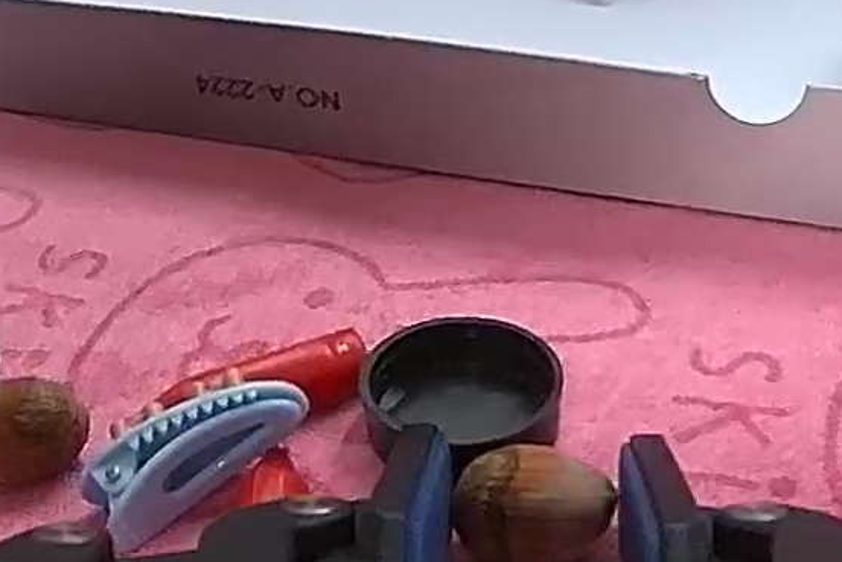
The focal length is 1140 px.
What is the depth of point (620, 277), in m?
0.23
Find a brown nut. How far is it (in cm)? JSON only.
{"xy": [535, 504], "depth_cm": 14.4}
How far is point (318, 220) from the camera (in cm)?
24.7
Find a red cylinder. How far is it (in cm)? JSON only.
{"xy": [303, 372], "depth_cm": 18.4}
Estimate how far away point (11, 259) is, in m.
0.23
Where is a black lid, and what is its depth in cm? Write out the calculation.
Location: (463, 383)
Opposite edges: (358, 390), (562, 390)
Apparent size = 562 - 358 = 204 px
Actual size ≈ 3.2 cm
Depth = focal length × actual size / apparent size = 1140 × 3.2 / 204 = 17.9 cm
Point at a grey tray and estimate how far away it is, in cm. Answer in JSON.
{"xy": [395, 113], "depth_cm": 25.7}
